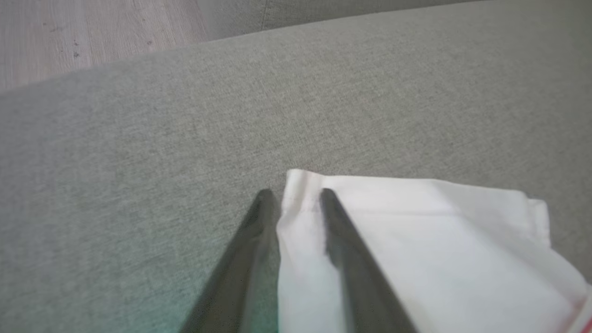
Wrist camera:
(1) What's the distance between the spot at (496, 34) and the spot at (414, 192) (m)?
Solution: 0.158
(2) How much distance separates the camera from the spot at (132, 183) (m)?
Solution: 0.098
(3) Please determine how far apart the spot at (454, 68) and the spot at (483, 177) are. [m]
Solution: 0.074
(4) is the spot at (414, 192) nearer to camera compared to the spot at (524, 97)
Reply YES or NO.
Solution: YES
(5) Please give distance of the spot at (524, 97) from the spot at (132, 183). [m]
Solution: 0.229
